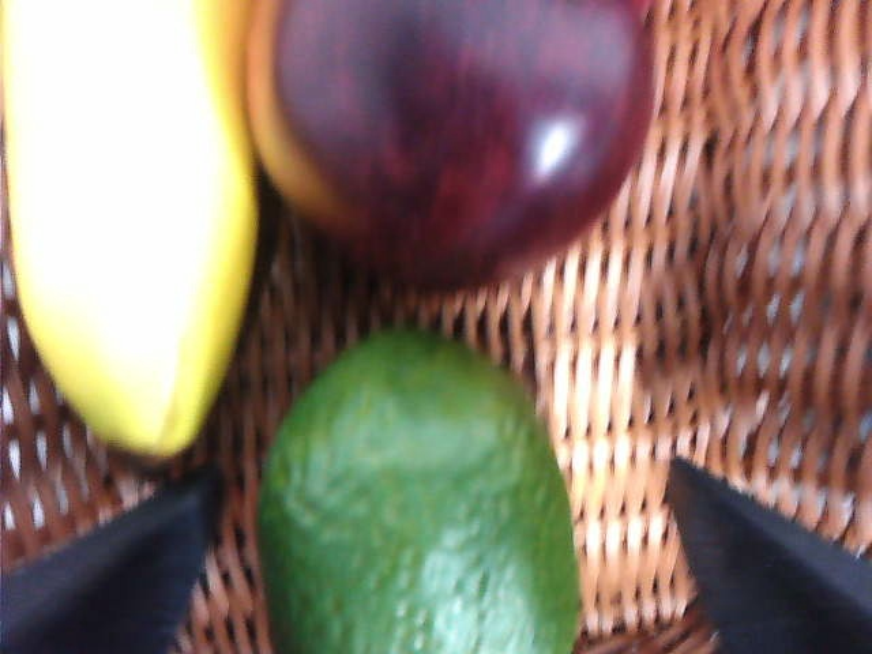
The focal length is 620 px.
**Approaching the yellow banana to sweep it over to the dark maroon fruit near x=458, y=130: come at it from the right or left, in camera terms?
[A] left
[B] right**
A

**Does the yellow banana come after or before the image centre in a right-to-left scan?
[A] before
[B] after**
B

